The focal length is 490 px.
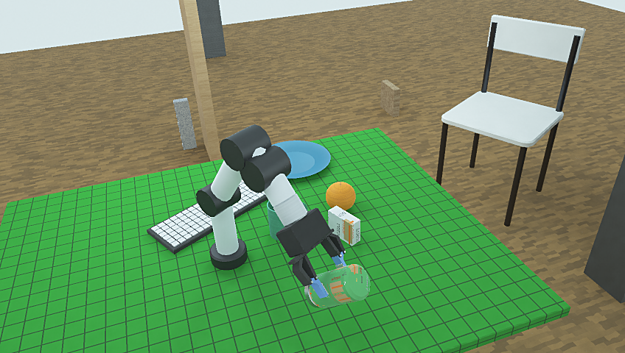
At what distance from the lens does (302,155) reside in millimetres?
1617

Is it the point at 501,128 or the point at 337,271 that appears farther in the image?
the point at 501,128

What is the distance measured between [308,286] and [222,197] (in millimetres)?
268

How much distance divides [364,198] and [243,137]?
1.869 ft

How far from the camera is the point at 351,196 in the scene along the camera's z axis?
4.329ft

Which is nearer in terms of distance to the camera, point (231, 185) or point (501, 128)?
point (231, 185)

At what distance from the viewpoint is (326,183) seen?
1477 millimetres

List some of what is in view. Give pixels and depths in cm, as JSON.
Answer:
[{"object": "box", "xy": [344, 225], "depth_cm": 121.7}, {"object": "jar", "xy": [340, 287], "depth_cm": 90.6}]

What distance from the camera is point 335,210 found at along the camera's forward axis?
1.245 m

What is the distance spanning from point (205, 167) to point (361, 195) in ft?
1.718

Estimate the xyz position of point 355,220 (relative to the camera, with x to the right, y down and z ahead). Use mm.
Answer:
(107, 108, 1208)

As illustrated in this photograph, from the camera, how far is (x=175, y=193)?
1.462 meters

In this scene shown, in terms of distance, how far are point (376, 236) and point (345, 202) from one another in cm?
12.6

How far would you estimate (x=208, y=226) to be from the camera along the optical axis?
1.292 m

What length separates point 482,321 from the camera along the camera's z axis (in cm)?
101.2

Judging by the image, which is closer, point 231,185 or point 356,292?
point 356,292

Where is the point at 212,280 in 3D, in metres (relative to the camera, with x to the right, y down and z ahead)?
(-0.234, 0.244, 1.145)

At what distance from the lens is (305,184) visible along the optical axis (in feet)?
4.837
